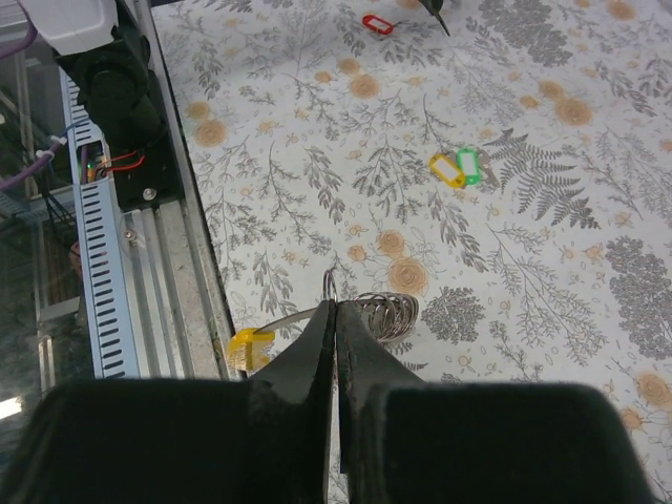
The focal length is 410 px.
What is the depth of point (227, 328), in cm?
40.2
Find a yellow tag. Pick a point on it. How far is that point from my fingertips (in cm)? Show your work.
Where the fingertips would meet: at (337, 308), depth ≈ 14.9 cm
Yellow tag: at (442, 165), depth ≈ 47.3 cm
Forward = object depth - fingertip depth = 47.3 - 14.9 = 32.4 cm
Right of the fingertips ≈ 11.9 cm
Down from the fingertips ≈ -12.4 cm
Straight-line distance = √(forward² + right² + down²) = √(32.4² + 11.9² + (-12.4)²) = 36.7 cm
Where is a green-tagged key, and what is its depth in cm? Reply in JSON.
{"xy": [467, 158], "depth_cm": 47.7}
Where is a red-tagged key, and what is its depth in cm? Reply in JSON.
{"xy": [372, 21], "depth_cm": 57.0}
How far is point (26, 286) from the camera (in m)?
0.594
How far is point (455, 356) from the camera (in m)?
0.392
